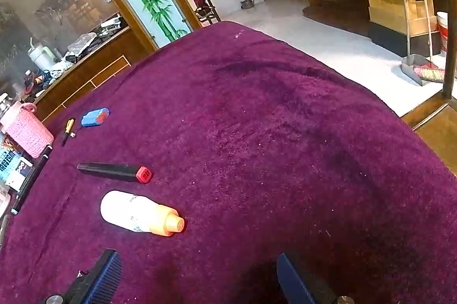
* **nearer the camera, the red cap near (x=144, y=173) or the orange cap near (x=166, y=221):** orange cap
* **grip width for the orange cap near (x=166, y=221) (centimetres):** 2.1
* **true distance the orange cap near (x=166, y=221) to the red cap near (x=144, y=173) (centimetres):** 7.2
